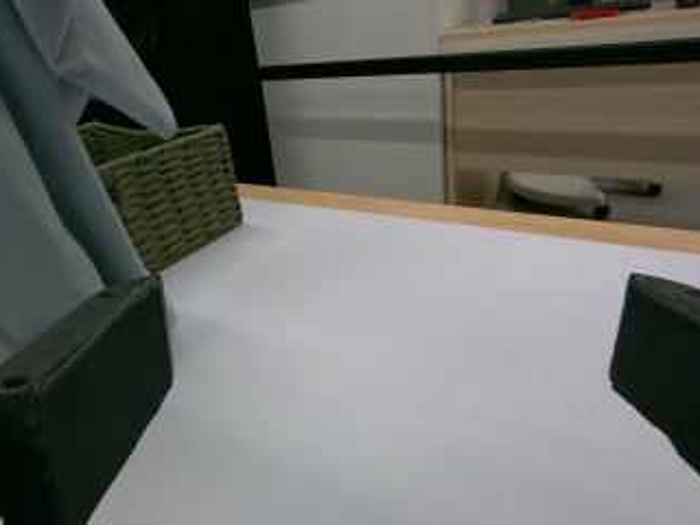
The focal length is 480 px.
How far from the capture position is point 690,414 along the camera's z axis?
7.8cm

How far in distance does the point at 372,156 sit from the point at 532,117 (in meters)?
0.551

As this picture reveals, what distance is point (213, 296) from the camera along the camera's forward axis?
428mm

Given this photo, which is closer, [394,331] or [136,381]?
[136,381]

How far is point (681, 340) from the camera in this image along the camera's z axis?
0.260ft

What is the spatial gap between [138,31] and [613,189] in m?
1.932

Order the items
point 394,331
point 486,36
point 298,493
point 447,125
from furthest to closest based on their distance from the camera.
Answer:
point 447,125
point 486,36
point 394,331
point 298,493

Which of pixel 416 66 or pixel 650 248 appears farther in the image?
pixel 416 66

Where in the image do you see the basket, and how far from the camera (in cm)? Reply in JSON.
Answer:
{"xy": [162, 187], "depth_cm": 47.2}

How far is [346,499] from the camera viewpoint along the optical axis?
0.764 ft

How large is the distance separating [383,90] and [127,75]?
1427mm

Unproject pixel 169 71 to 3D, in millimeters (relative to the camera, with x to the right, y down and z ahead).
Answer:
(-597, -633, 1560)

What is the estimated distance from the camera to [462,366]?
0.309 meters

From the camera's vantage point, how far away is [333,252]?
477 mm

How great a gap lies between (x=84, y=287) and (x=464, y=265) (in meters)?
0.297

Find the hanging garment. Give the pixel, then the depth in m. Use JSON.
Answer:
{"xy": [3, 187], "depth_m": 0.252}

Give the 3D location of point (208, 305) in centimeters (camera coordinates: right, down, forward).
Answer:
(-12.4, 3.7, 41.6)

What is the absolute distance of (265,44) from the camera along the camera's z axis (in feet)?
5.574

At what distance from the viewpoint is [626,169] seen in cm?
135.5
